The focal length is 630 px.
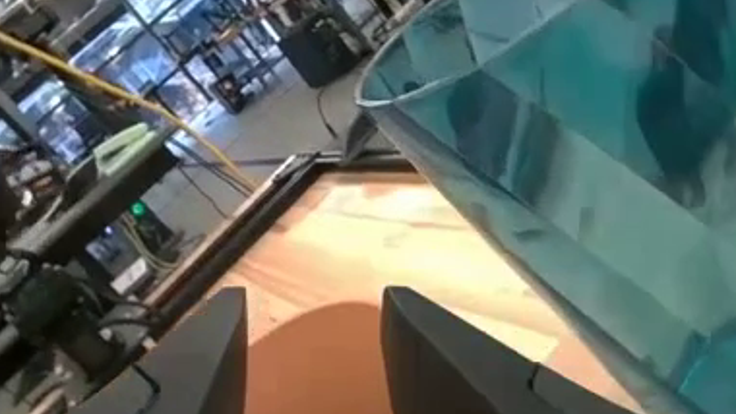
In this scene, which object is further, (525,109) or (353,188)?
(353,188)

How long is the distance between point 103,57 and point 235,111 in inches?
49.05

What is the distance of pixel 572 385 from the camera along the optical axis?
0.246 feet

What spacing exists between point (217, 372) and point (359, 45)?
528.2 cm

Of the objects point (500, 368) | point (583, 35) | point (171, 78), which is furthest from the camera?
point (171, 78)

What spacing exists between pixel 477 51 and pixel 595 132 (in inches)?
2.88

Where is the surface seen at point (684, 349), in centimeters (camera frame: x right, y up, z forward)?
(7.2, -3.3, 15.7)

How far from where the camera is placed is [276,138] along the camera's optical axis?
4.70 meters

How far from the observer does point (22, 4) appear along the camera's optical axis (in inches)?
190.66

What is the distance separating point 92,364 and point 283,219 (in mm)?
287

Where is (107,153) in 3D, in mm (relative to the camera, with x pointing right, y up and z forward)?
(-533, 109, 1212)

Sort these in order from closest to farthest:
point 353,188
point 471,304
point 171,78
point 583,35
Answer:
point 583,35 < point 471,304 < point 353,188 < point 171,78

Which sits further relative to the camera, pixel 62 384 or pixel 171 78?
pixel 171 78

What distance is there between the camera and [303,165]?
84.9 centimetres

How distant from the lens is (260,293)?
2.045 feet

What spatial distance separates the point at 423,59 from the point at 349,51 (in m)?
5.17

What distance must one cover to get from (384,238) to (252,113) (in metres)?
5.16

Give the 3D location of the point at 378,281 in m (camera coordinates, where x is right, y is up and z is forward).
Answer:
(0.006, -0.058, 0.498)

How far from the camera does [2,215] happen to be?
536 millimetres

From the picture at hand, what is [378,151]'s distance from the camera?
69.5cm

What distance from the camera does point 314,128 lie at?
4316 mm

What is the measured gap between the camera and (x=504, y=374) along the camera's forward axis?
0.08 meters

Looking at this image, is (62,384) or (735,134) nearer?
(735,134)
